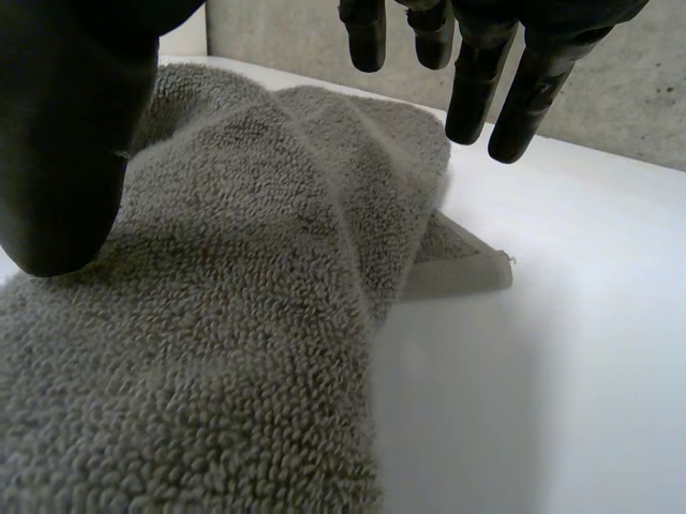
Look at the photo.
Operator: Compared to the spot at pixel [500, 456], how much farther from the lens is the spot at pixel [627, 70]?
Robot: 299 mm.
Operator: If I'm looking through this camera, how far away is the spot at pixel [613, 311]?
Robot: 238 mm.
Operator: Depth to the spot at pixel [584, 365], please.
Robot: 204 mm.
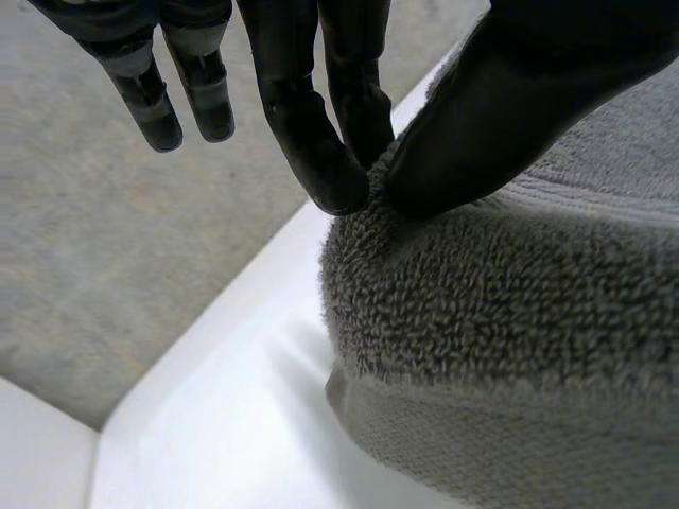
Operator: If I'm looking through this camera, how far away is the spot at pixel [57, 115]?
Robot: 469 mm.
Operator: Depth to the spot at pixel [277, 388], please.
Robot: 303 mm.
